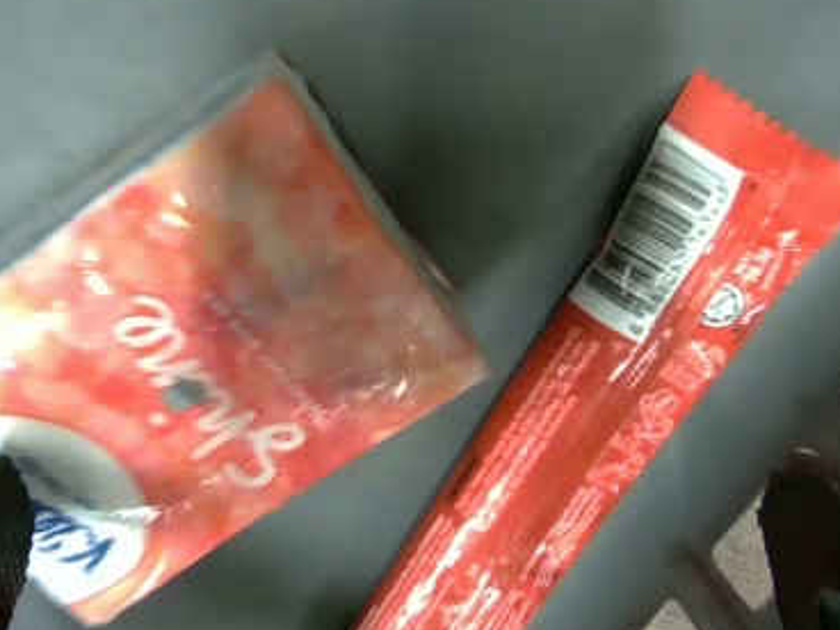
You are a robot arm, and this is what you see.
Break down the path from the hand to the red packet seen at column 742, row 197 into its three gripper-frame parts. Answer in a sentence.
It's 5.5 centimeters right, 2.6 centimeters up and 3.7 centimeters forward.
